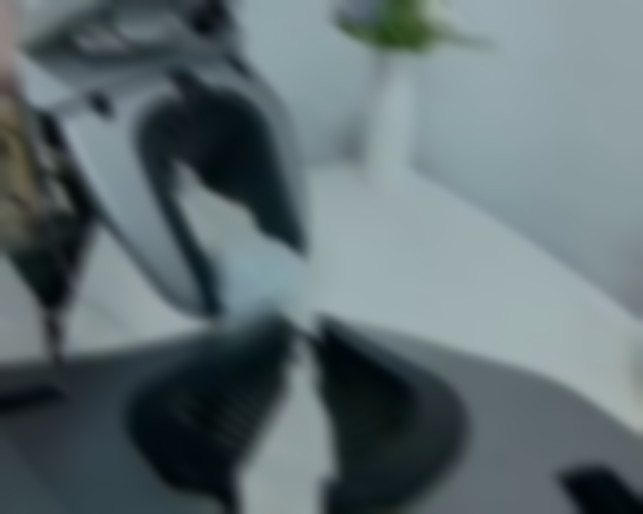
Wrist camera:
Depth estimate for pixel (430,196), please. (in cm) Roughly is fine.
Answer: 44 cm
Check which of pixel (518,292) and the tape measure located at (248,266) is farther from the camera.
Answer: Pixel (518,292)
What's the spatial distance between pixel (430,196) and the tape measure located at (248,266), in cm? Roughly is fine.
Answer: 41 cm
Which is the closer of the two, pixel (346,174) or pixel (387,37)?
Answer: Pixel (387,37)
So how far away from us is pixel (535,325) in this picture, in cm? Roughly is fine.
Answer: 25 cm
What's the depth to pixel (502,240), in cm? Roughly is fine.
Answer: 36 cm
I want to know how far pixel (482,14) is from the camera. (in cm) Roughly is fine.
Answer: 35 cm
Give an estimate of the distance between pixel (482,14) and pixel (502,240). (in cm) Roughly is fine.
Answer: 48 cm
